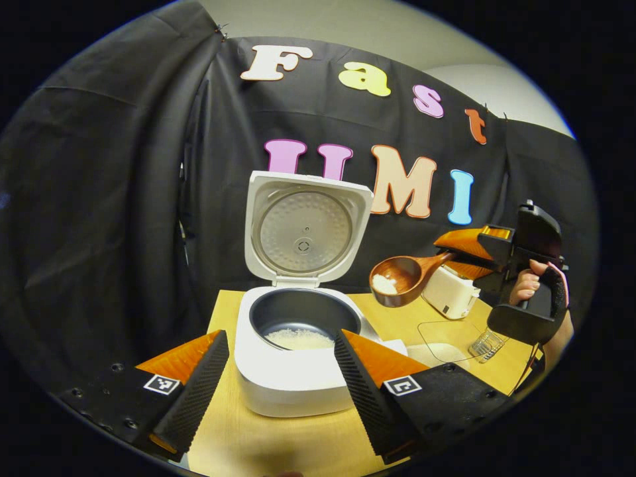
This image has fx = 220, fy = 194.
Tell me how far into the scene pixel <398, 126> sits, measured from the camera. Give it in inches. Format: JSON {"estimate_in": 26.5}
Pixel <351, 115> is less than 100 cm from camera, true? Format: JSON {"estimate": true}
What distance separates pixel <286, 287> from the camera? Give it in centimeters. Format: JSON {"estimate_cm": 40.7}
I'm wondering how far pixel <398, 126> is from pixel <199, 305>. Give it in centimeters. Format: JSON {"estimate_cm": 107.2}
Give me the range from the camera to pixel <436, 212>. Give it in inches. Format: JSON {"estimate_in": 31.8}
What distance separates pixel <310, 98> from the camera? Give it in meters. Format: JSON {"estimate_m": 0.587}
